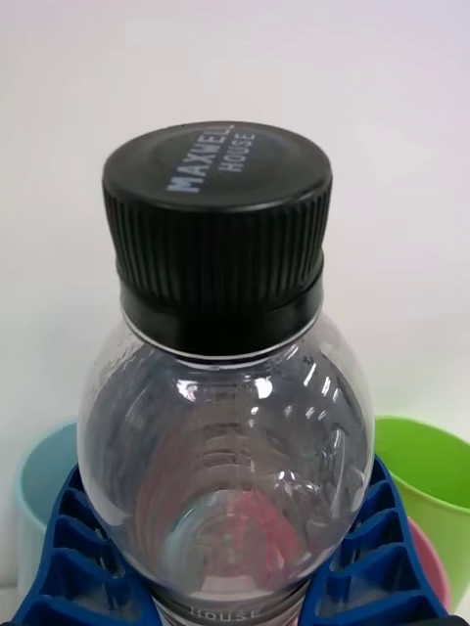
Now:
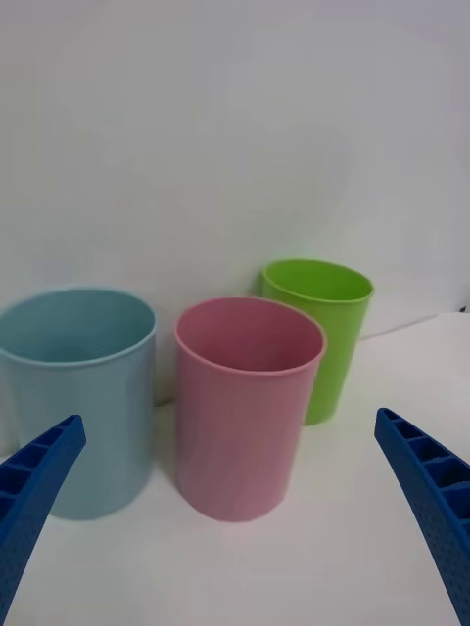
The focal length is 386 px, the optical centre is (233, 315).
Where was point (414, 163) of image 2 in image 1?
out of view
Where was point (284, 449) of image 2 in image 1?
out of view
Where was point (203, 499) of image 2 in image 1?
out of view
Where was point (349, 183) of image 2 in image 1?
out of view
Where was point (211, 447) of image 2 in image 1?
out of view
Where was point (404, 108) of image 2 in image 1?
out of view
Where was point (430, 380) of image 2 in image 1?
out of view
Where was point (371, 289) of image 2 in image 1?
out of view
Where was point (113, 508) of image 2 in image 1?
out of view
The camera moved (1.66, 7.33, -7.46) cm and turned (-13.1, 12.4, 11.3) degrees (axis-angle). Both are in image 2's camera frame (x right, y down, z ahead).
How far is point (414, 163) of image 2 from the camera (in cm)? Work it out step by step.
In image 1: out of view, so can't triangulate
Estimated depth ~ 69.5 cm
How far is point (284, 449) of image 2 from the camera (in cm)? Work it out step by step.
In image 1: out of view, so can't triangulate
Estimated depth ~ 41.7 cm
